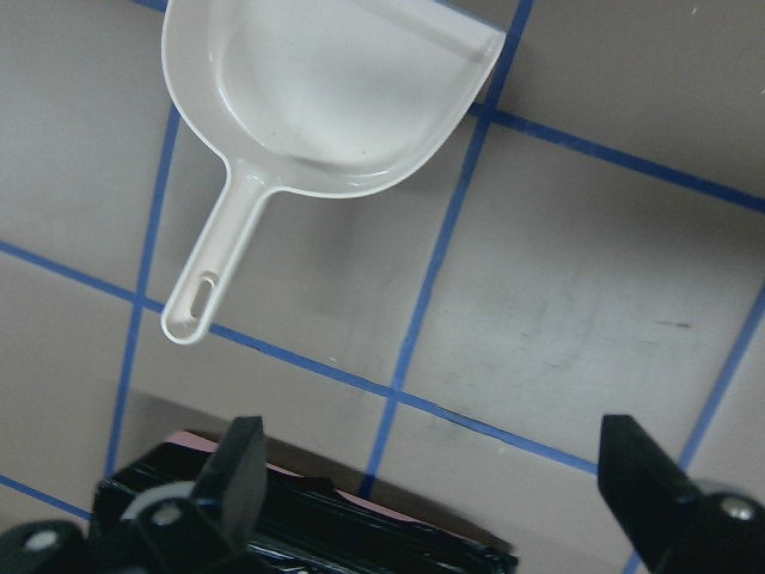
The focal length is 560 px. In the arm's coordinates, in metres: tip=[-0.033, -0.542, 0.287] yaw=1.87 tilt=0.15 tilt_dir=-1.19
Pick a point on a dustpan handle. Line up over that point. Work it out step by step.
Dustpan handle: pixel (200, 287)
Spot straight below the gripper: (472, 254)
Gap right in the picture ≈ -0.189 m
Gap up in the picture ≈ -0.013 m
Picture right, in the arm's axes = (cos(yaw), sin(yaw)) = (cos(1.87), sin(1.87)) = (-0.295, 0.956)
Picture up, in the arm's axes = (-sin(yaw), cos(yaw)) = (-0.956, -0.295)
Move = gap right * picture right + gap up * picture up = -0.189 * (-0.295, 0.956) + (-0.013) * (-0.956, -0.295) = (0.068, -0.177) m
Goal = tip + move = (-0.033, -0.542) + (0.068, -0.177) = (0.035, -0.719) m
Distance to move = sqrt(0.068^2 + (-0.177)^2) = 0.190 m
Lined up before the move (within 0.02 m)? 0.190 >= 0.02, so no
